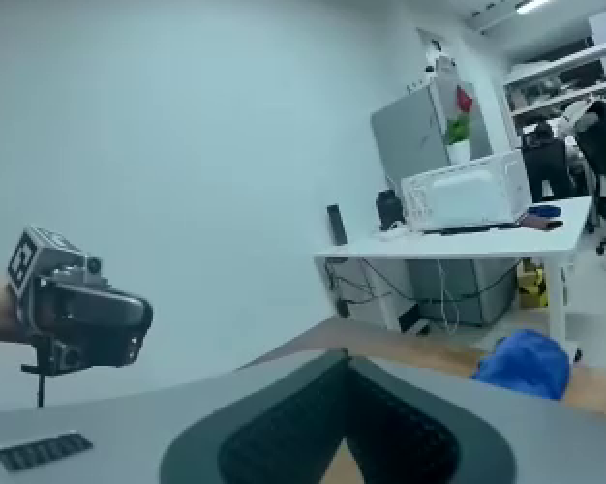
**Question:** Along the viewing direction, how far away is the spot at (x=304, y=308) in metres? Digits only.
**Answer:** 1.58

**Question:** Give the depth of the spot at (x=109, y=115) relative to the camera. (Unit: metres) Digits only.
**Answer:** 1.17

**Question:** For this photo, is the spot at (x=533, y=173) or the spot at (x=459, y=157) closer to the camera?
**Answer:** spot at (x=459, y=157)

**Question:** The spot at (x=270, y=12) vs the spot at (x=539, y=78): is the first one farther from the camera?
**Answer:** No.

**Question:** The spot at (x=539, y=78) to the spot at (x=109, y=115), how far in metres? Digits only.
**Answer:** 4.32

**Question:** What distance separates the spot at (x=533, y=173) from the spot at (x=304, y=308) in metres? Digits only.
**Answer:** 2.22

